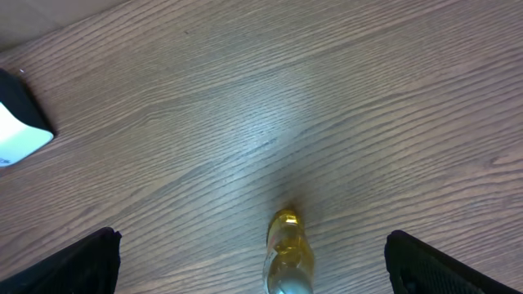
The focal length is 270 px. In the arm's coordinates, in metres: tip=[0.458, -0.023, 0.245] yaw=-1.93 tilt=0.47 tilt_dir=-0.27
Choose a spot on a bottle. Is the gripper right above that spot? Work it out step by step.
Bottle: pixel (289, 260)
Going straight down, the gripper lands at: (268, 181)
Gap right in the image: about 0.019 m
Gap up in the image: about -0.047 m
Image right, in the arm's axes = (cos(yaw), sin(yaw)) = (cos(-1.93), sin(-1.93)) = (-0.352, -0.936)
Image up, in the arm's axes = (-sin(yaw), cos(yaw)) = (0.936, -0.352)
Move = gap right * image right + gap up * image up = 0.019 * (-0.352, -0.936) + (-0.047) * (0.936, -0.352) = (-0.051, -0.001) m
Goal = tip + move = (0.458, -0.023) + (-0.051, -0.001) = (0.407, -0.024) m
Length of the move = sqrt((-0.051)^2 + (-0.001)^2) = 0.051 m
Lined up (within 0.02 m)? 0.051 >= 0.02, so no
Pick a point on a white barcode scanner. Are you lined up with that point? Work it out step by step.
White barcode scanner: pixel (26, 133)
Going straight down, the gripper lands at: (268, 181)
Gap right in the image: about -0.304 m
Gap up in the image: about 0.058 m
Image right, in the arm's axes = (cos(yaw), sin(yaw)) = (cos(-1.93), sin(-1.93)) = (-0.352, -0.936)
Image up, in the arm's axes = (-sin(yaw), cos(yaw)) = (0.936, -0.352)
Move = gap right * image right + gap up * image up = -0.304 * (-0.352, -0.936) + 0.058 * (0.936, -0.352) = (0.161, 0.264) m
Goal = tip + move = (0.458, -0.023) + (0.161, 0.264) = (0.619, 0.241) m
Length of the move = sqrt(0.161^2 + 0.264^2) = 0.309 m
Lined up (within 0.02 m)? 0.309 >= 0.02, so no
